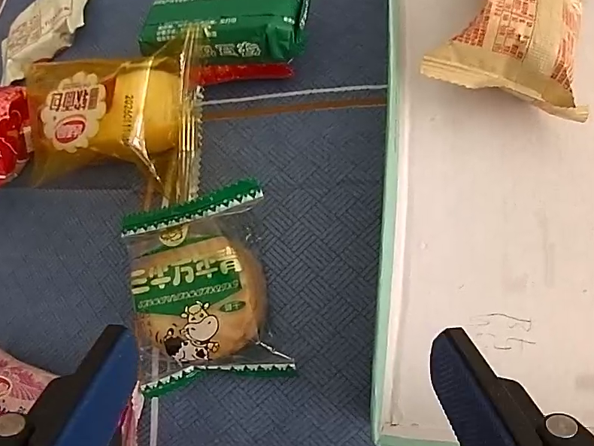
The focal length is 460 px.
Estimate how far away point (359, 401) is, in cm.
15.9
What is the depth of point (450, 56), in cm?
15.5
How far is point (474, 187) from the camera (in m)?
0.169
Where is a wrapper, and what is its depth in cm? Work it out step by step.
Position in the image: (198, 292)
Opposite edges: (185, 202), (216, 369)
Span in the image = sqrt((216 - 185)^2 + (369 - 202)^2) = 170 px
Physical span: about 6.6 cm
Distance from the camera = focal length * physical span / span in the image = 460 * 6.6 / 170 = 17.9 cm
